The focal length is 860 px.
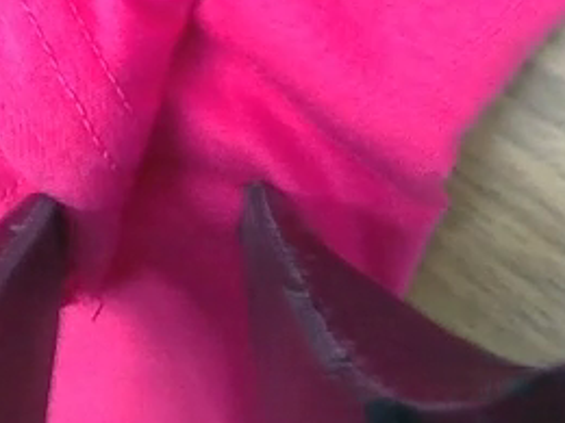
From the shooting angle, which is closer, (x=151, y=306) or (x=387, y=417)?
(x=387, y=417)

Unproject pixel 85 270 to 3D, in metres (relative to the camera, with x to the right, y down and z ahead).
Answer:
(-0.034, 0.010, 0.150)

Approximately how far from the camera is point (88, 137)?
136 millimetres

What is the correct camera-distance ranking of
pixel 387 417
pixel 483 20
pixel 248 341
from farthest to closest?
1. pixel 248 341
2. pixel 483 20
3. pixel 387 417

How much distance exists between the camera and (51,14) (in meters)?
0.135

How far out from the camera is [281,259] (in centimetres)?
11.0

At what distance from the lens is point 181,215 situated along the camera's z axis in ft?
0.495

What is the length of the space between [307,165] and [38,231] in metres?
0.045

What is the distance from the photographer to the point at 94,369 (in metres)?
0.163

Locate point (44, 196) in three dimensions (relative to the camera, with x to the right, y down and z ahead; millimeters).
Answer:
(-38, -2, 136)

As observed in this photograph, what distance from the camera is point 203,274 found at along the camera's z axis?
153 millimetres

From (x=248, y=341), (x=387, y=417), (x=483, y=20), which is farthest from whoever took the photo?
(x=248, y=341)

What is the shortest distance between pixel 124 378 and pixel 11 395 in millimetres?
61

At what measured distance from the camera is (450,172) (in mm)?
142

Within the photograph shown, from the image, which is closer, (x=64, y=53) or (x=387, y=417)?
(x=387, y=417)

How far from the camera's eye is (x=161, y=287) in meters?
0.156

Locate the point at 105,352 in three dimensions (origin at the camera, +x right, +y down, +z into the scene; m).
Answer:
(-0.033, 0.026, 0.161)

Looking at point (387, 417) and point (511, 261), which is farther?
point (511, 261)

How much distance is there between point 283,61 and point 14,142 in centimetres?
4.6

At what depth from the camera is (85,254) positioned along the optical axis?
14.7 centimetres

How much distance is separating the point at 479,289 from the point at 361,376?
2.97 inches

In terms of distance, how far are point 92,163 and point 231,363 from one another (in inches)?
1.77

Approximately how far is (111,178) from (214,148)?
1.8 centimetres
